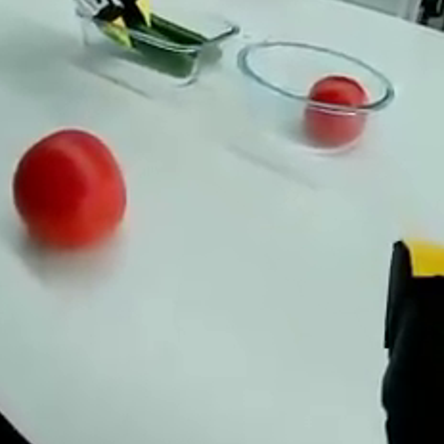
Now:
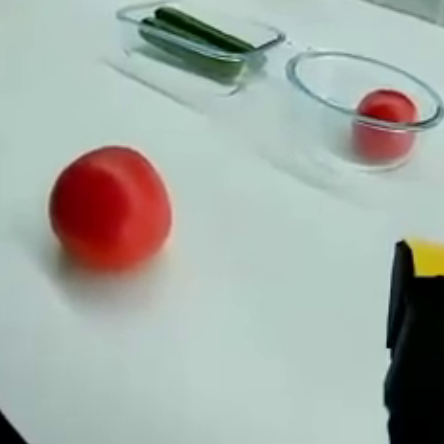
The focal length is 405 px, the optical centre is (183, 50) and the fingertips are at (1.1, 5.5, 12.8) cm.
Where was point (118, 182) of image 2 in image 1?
[76, 164]
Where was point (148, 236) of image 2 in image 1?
[104, 214]
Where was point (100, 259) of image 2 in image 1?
[60, 236]
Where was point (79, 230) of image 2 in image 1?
[40, 209]
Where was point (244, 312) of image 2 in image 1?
[197, 285]
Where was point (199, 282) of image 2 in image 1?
[155, 257]
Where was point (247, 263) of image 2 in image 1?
[200, 239]
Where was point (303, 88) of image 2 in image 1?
[254, 76]
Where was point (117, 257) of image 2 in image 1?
[76, 234]
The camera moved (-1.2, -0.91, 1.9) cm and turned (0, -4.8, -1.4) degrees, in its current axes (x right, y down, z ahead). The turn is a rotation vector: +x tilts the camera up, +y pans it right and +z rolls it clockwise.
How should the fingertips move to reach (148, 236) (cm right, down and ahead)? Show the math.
Match in image 1: (104, 214)
Lens distortion: too large to triangulate
Depth ≈ 20.8 cm
Right of the camera ≈ -1.9 cm
Down from the camera ≈ 10.4 cm
Offset = (right, down, depth) - fingertips = (-1.9, 10.4, 20.8) - (1.1, 5.5, 12.8) = (-3.0, 4.9, 8.0) cm
If I closed now, would that point be between the fingertips? no
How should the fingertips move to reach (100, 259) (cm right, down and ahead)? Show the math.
Match in image 1: (60, 236)
Lens distortion: too large to triangulate
Depth ≈ 20.4 cm
Right of the camera ≈ -4.7 cm
Down from the camera ≈ 11.8 cm
Offset = (right, down, depth) - fingertips = (-4.7, 11.8, 20.4) - (1.1, 5.5, 12.8) = (-5.8, 6.3, 7.6) cm
If I closed now, would that point be between the fingertips? no
